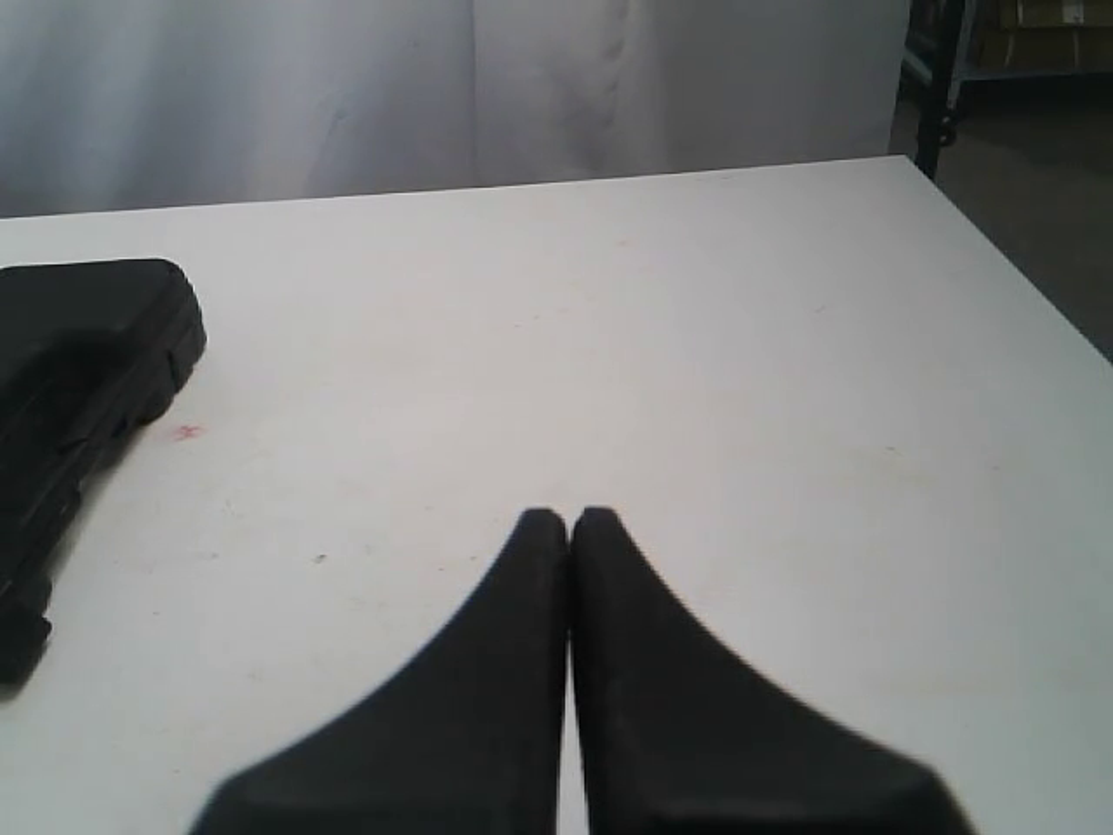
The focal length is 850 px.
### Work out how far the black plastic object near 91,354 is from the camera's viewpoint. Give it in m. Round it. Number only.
0.42

